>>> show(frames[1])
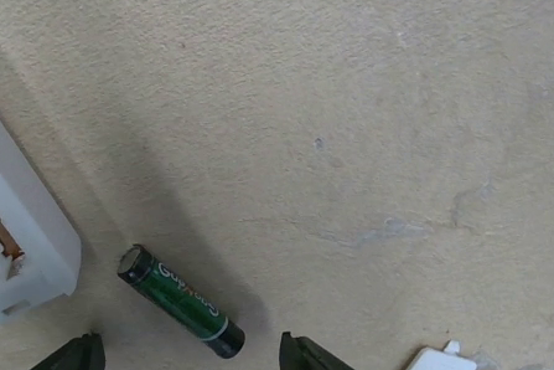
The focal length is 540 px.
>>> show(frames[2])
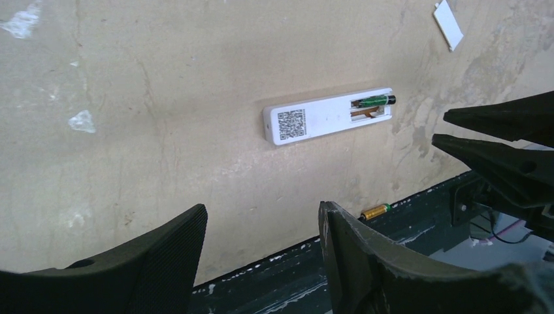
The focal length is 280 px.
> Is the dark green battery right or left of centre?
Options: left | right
right
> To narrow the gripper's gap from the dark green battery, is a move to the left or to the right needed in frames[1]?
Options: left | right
left
